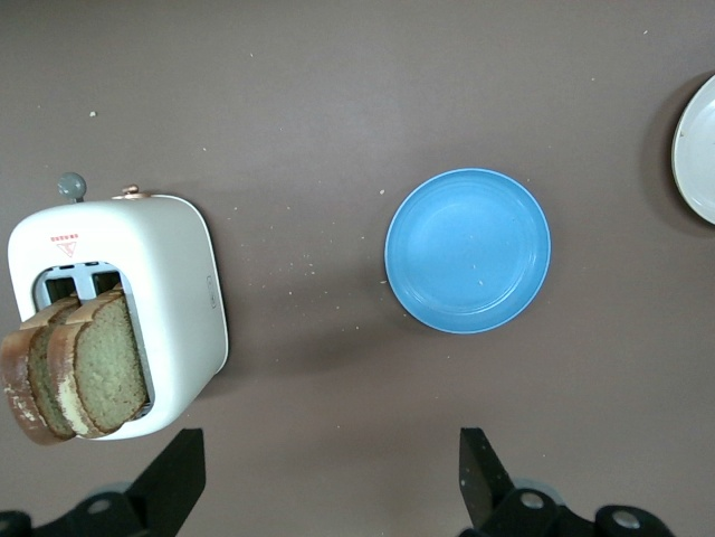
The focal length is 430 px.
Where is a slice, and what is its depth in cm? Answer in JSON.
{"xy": [93, 357], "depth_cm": 33.9}
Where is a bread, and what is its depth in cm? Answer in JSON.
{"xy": [24, 355], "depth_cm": 31.8}
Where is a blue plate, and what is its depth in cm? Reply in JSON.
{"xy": [467, 248], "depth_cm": 53.2}
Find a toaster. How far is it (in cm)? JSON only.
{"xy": [142, 241], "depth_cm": 37.6}
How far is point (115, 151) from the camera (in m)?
0.509
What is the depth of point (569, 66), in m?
0.498
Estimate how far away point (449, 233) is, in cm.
52.8
